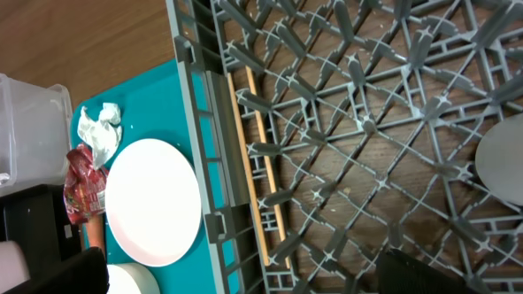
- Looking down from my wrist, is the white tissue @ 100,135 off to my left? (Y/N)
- Y
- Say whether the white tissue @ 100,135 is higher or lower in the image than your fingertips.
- Higher
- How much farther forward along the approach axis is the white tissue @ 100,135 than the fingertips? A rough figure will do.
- About 14 inches
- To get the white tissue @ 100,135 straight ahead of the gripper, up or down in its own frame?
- Down
